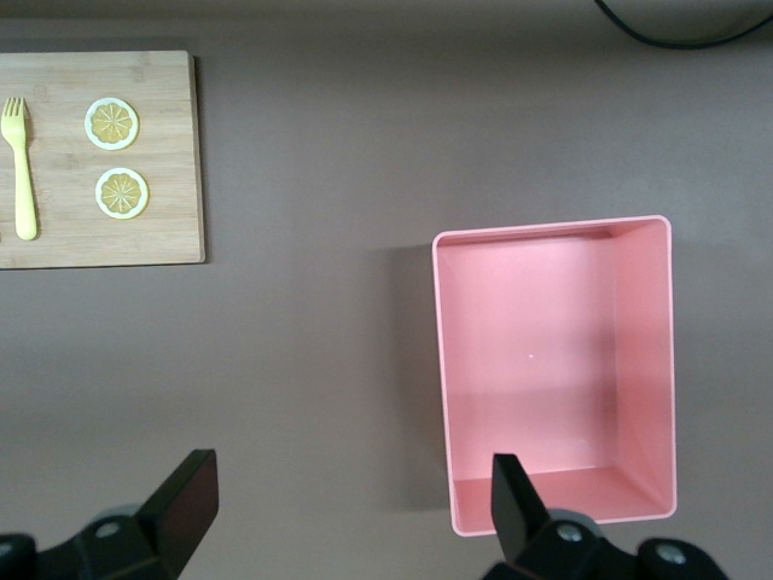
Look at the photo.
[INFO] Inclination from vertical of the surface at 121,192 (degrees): 90°
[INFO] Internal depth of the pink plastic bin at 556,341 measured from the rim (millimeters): 96 mm
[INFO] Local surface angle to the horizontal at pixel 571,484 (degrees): 86°
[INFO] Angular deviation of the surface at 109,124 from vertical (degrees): 89°
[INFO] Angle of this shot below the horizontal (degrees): 85°
